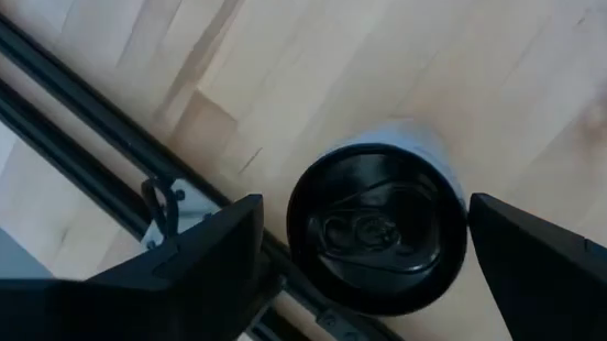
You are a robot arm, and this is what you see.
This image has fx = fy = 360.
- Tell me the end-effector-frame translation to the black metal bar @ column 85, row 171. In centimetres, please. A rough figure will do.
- Left: 22 cm, then down: 7 cm, then forward: 19 cm.
